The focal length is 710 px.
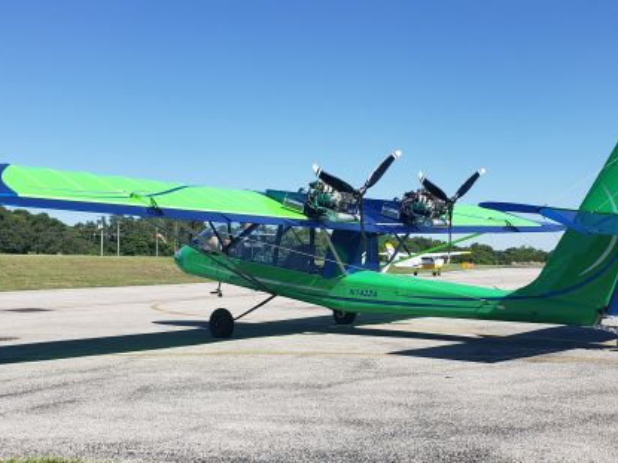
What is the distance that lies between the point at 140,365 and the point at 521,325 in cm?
1158

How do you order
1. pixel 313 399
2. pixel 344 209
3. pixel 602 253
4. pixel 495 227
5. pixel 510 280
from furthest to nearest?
pixel 510 280 > pixel 495 227 > pixel 344 209 > pixel 602 253 > pixel 313 399

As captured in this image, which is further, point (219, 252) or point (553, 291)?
point (219, 252)

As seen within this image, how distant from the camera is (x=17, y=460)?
7289 mm

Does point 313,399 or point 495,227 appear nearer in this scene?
point 313,399

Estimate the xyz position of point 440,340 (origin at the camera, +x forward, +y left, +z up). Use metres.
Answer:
(17.29, -3.24, -2.69)

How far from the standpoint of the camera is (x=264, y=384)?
1147 centimetres

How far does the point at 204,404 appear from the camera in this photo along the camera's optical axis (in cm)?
1001

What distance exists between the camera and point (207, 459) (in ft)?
23.8

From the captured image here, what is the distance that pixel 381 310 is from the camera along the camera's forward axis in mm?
17181

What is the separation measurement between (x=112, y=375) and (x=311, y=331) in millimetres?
7931

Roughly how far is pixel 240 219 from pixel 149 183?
2582 millimetres

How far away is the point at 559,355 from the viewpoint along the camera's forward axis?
46.4ft

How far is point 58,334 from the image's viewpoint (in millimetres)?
19668

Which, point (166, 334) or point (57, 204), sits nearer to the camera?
point (57, 204)

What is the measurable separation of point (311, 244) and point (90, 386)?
327 inches

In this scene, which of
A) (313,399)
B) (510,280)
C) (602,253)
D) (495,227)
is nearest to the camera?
(313,399)

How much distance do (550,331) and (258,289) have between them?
26.2ft

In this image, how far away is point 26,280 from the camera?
45657mm

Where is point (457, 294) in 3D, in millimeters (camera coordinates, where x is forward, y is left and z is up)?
(15727, -3353, -1410)

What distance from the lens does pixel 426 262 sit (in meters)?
78.2

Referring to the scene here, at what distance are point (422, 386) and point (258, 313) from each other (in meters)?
15.1

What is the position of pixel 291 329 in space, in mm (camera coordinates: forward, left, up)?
(20184, 498, -2794)
